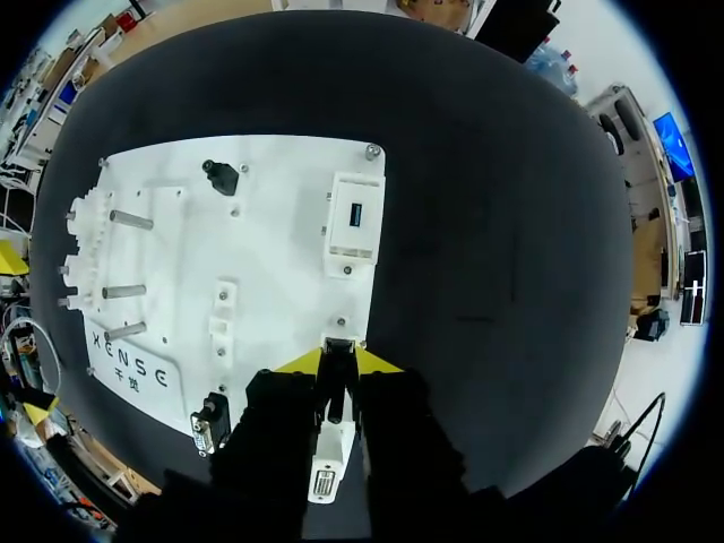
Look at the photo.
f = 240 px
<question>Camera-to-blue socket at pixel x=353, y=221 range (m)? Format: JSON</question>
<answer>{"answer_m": 0.125}</answer>
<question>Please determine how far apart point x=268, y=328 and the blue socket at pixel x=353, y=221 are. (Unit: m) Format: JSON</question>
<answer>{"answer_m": 0.084}</answer>
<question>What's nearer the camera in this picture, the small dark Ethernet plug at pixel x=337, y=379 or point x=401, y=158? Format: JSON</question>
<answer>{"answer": "small dark Ethernet plug at pixel x=337, y=379"}</answer>
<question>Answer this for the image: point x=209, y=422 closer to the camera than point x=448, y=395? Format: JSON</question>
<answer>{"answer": true}</answer>
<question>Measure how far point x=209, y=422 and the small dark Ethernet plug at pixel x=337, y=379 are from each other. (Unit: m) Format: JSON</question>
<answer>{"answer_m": 0.090}</answer>
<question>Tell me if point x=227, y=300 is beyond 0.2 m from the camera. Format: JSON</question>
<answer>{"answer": false}</answer>
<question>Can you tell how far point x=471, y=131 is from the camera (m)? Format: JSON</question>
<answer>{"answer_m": 0.157}</answer>
